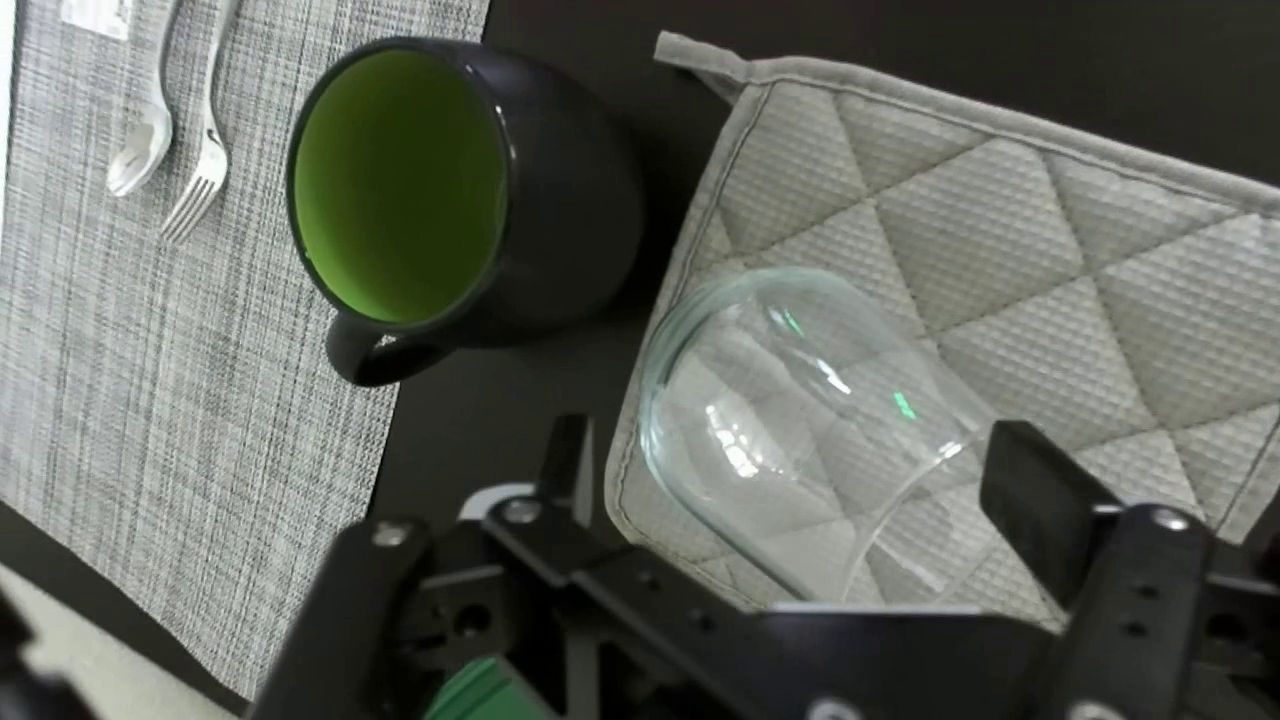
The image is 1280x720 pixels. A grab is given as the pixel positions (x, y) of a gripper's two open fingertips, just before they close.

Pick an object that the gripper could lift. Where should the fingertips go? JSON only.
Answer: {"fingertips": [[112, 148], [191, 182]]}

